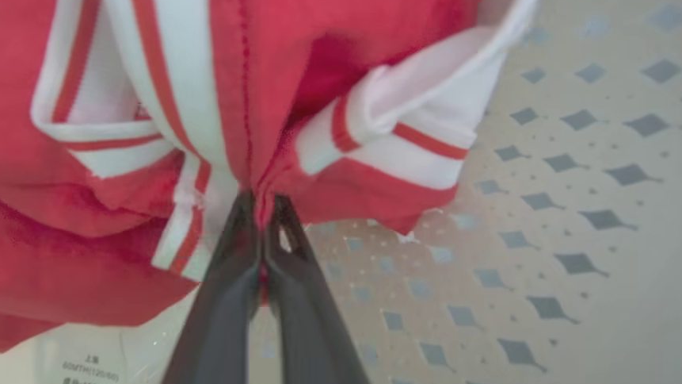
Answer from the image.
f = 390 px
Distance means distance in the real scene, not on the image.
Point column 533, row 293 and point column 648, row 192 are 1.3 inches apart.
A straight line from point column 674, row 112 to point column 548, row 268 would be 1.7 inches long.
The distance from the camera to point column 607, row 382 comes out to 3.1 inches.
Along the camera's viewing axis, point column 674, row 112 is 3.7 inches out.
Between point column 587, row 239 and point column 607, row 382, the distance is 1.2 inches.
